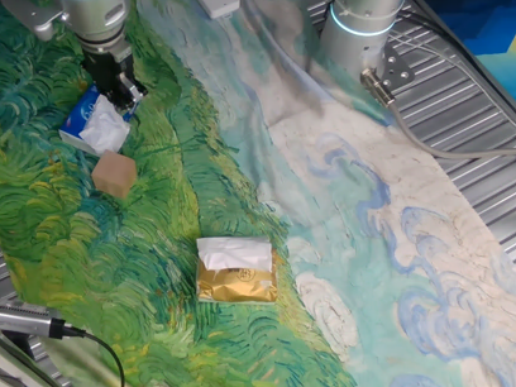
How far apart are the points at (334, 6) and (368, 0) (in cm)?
9.1
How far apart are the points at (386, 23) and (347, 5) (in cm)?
8.2
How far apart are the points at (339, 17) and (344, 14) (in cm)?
1.7
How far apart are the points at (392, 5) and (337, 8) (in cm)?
10.3
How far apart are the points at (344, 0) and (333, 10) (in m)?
0.055
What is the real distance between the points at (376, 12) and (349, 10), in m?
0.048
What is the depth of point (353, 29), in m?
1.076
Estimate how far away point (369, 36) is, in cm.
108.1
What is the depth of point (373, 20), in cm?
104.6
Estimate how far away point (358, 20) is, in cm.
105.3
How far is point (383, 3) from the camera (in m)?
1.008
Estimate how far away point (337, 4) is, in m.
1.073
